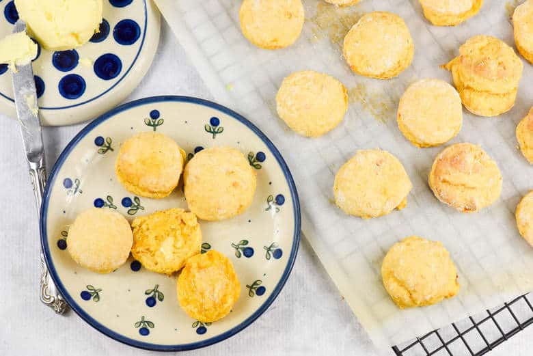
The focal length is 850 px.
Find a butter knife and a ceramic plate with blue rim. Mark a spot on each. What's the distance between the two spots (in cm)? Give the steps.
Butter knife: at (35, 159), depth: about 59.2 cm
Ceramic plate with blue rim: at (237, 238), depth: about 58.5 cm
Offset in the image plane: about 15.0 cm
Depth offset = 59.2 - 58.5 = 0.7 cm
Total distance = sqrt(offset in the image plane^2 + depth offset^2) = sqrt(15.0^2 + 0.7^2) = 15.0 cm
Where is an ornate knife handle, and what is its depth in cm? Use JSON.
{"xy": [46, 278], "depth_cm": 59.3}
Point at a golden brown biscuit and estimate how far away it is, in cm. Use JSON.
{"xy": [486, 75], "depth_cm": 58.7}
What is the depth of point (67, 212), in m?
0.575
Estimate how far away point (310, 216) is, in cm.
59.3
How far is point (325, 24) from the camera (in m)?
0.609
